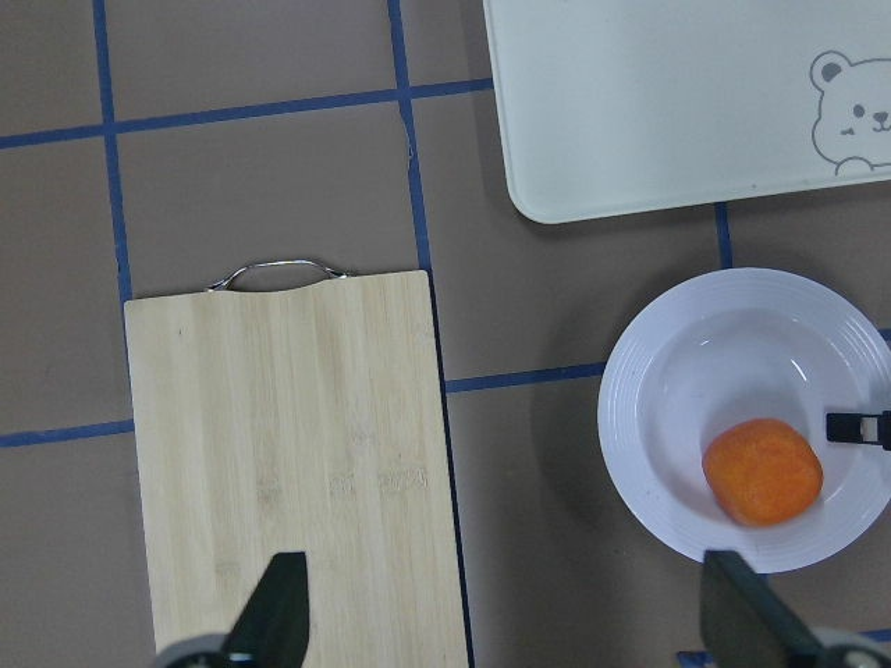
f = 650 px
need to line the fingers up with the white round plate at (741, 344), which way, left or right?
The white round plate? right.
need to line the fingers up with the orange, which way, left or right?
The orange? right.
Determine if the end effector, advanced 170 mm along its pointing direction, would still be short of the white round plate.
yep
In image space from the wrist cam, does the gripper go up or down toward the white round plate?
Move the hand up.
